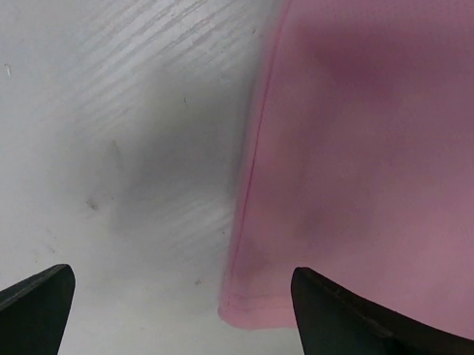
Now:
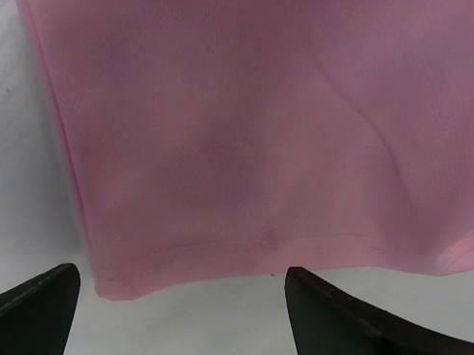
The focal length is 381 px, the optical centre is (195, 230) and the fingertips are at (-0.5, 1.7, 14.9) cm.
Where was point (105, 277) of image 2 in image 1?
[233, 305]
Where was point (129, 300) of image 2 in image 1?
[246, 329]
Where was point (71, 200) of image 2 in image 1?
[230, 233]
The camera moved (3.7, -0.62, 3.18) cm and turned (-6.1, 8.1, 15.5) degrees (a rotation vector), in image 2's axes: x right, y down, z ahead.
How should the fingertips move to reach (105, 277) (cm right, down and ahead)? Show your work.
Same point in image 1: (233, 305)
Lens distortion: small
Without the rotation = (233, 305) rotated by (6.1, -8.1, -15.5) degrees = (192, 258)
Parallax in x = 192 - 105 = 87 px
Pixels from centre = 192 - 195 = -3 px
Depth = (focal length * move right - pixels from centre * move ahead) / parallax = (381 * 3.7 - (-3) * 3.18) / 87 = (1409.7 - (-9.54)) / 87 = 1419.24 / 87 = 16.3 cm
Right of the camera = (x - centre x) * depth / focal length = (105 - 195) * 16.3 / 381 = -3.9 cm
Down from the camera = (y - centre y) * depth / focal length = (277 - 230) * 16.3 / 381 = 2.0 cm
Offset = (right, down, depth) - fingertips = (-3.9, 2.0, 16.3) - (-0.5, 1.7, 14.9) = (-3.4, 0.3, 1.4) cm
Between the fingers? maybe
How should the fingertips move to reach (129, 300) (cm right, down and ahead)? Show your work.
Same point in image 1: (246, 329)
Lens distortion: small
Without the rotation = (246, 329) rotated by (6.1, -8.1, -15.5) degrees = (210, 277)
Parallax in x = 210 - 129 = 81 px
Pixels from centre = 210 - 195 = 15 px
Depth = (focal length * move right - pixels from centre * move ahead) / parallax = (381 * 3.7 - 15 * 3.18) / 81 = (1409.7 - 47.7) / 81 = 1362 / 81 = 16.8 cm
Right of the camera = (x - centre x) * depth / focal length = (129 - 195) * 16.8 / 381 = -2.9 cm
Down from the camera = (y - centre y) * depth / focal length = (300 - 230) * 16.8 / 381 = 3.1 cm
Offset = (right, down, depth) - fingertips = (-2.9, 3.1, 16.8) - (-0.5, 1.7, 14.9) = (-2.4, 1.4, 1.9) cm
Between the fingers? no
